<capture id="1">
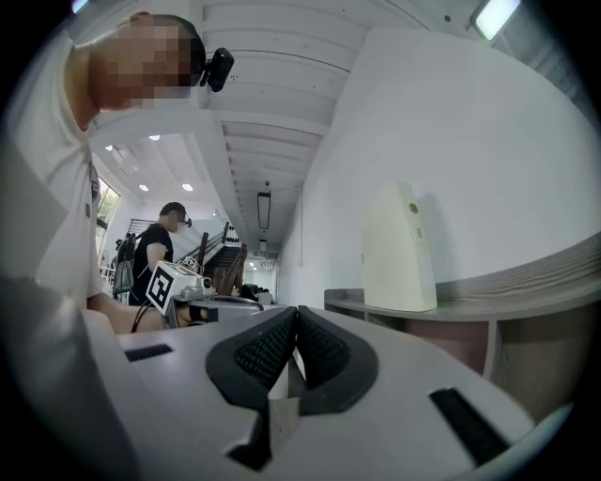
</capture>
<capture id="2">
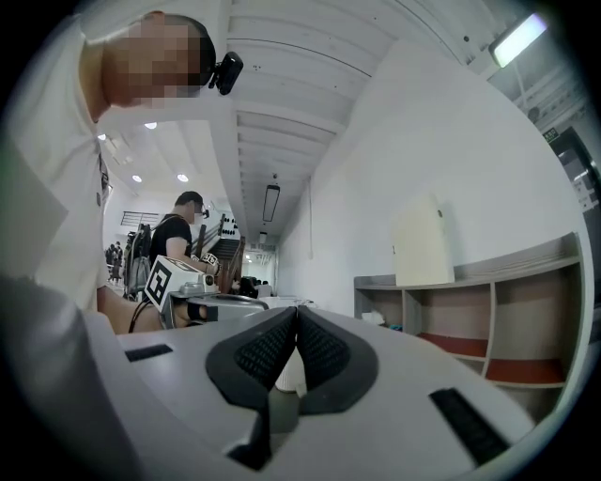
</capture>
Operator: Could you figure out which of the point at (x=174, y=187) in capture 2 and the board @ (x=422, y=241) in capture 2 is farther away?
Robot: The point at (x=174, y=187) in capture 2 lies farther out.
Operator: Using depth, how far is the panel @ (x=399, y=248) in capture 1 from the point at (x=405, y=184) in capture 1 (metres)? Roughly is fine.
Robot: ~0.18 m
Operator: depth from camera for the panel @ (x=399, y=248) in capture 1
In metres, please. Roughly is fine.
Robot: Looks like 0.30 m.
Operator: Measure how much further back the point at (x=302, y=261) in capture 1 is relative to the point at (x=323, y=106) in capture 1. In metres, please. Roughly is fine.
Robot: Something like 0.64 m.
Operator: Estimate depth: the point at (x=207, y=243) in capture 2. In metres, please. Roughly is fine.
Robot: Its depth is about 4.94 m.
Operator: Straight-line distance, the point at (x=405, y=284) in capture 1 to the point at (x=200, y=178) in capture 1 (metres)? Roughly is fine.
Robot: Somewhere around 7.47 m.
